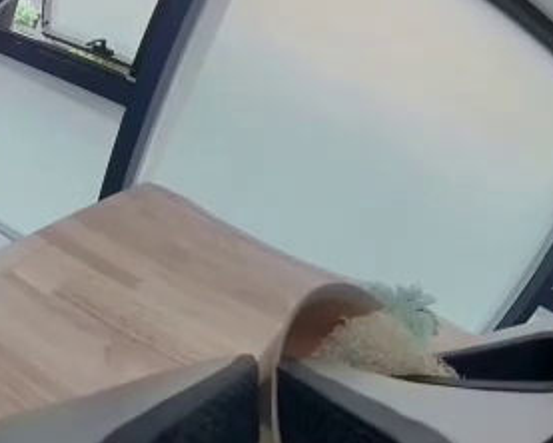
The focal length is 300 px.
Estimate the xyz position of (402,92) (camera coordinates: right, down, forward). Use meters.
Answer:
(0.415, -0.415, 0.893)

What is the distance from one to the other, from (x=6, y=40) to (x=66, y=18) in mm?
356

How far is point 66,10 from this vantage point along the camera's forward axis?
0.993 m

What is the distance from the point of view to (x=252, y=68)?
88.9 centimetres

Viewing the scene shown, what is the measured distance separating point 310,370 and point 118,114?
1042mm

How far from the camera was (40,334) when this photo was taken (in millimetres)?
232

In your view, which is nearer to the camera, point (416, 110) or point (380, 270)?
point (416, 110)

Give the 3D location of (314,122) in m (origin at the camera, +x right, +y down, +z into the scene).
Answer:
(0.125, -0.319, 0.935)

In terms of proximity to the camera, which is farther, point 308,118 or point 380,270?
point 380,270

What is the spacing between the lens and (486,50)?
827 mm

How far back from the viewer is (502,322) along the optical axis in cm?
113.3

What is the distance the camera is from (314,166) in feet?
3.215

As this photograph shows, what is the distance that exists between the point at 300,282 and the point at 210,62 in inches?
29.67

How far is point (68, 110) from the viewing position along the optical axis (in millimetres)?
894

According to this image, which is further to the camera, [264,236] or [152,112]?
[264,236]

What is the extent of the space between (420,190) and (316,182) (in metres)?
0.369

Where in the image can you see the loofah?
[378, 340]

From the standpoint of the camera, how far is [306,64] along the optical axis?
87.9cm
